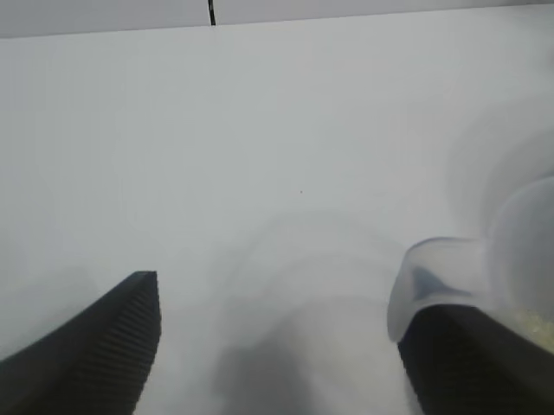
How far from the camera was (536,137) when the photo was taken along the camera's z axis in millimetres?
269

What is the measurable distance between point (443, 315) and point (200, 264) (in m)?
0.134

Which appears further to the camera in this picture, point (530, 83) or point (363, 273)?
point (530, 83)

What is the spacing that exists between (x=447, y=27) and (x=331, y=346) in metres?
0.291

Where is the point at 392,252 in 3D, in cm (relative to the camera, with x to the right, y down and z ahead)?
(5.2, 2.7, 21.3)

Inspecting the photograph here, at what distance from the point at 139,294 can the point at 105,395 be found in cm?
2.3

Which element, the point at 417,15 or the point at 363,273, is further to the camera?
the point at 417,15

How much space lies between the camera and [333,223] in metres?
0.225

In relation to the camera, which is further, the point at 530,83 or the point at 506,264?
the point at 530,83

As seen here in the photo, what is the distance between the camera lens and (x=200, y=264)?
8.21 inches

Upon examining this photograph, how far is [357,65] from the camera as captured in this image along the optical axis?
1.067 feet

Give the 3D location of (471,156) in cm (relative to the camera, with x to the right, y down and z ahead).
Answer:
(10.8, -2.3, 25.8)

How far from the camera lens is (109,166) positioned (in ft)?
0.825

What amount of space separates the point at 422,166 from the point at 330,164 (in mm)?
52

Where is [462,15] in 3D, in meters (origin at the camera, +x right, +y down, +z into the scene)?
(0.151, -0.153, 0.380)

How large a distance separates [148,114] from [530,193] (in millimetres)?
226

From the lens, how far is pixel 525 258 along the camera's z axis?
21.3cm

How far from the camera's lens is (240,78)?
1.030 feet

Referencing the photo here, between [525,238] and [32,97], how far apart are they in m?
0.304

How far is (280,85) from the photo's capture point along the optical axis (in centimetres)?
30.8

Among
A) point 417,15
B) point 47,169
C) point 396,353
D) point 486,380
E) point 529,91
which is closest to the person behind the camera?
point 486,380

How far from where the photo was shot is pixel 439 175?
0.248 metres

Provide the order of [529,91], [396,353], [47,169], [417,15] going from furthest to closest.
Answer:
[417,15]
[529,91]
[47,169]
[396,353]
